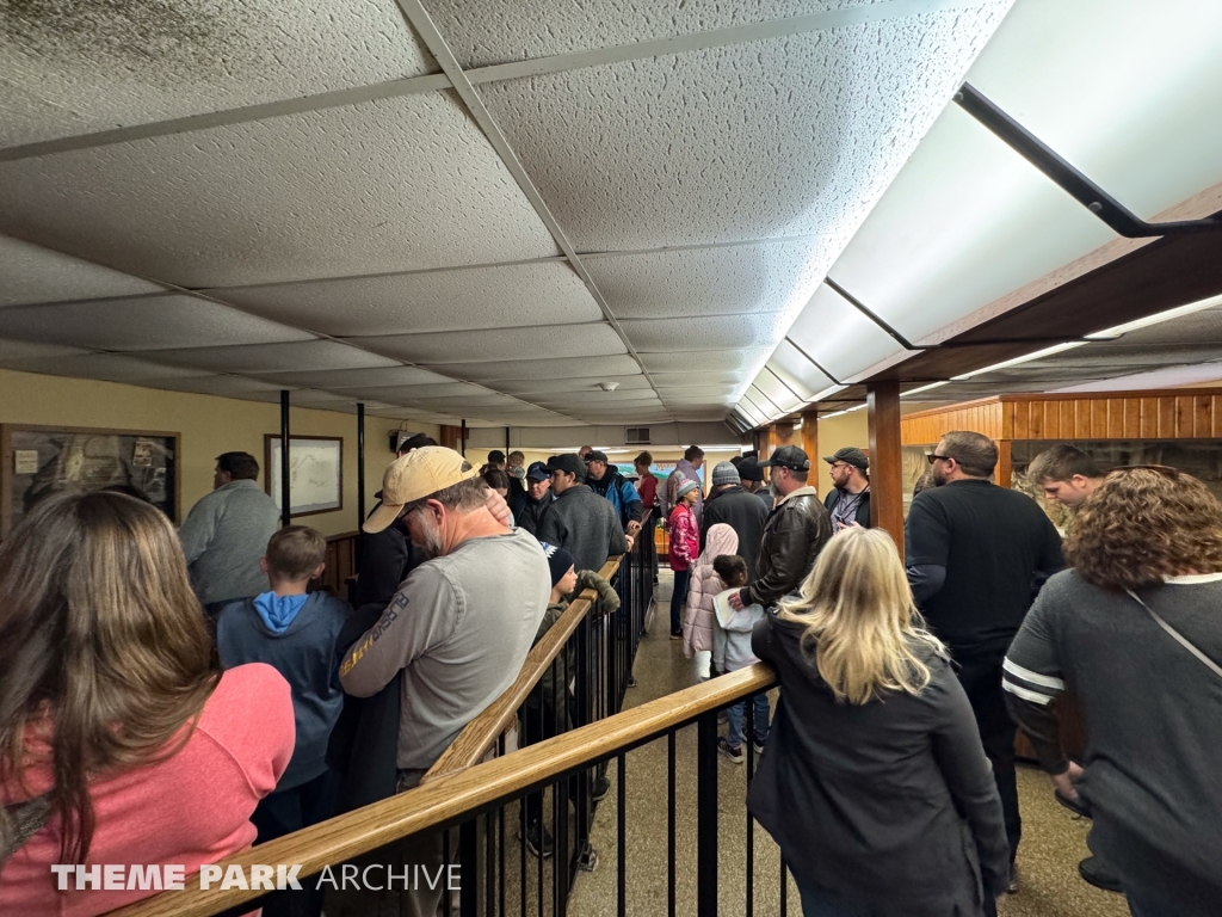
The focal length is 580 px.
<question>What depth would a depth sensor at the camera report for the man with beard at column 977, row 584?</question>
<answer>approximately 80.8 in</answer>
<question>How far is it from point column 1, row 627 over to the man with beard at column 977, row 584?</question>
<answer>approximately 98.3 in</answer>
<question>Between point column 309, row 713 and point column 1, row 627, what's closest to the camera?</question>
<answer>point column 1, row 627</answer>
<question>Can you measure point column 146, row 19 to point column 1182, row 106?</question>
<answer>approximately 62.1 in</answer>
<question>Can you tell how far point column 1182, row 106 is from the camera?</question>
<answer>approximately 36.1 in</answer>
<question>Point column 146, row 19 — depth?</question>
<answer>approximately 33.5 in</answer>
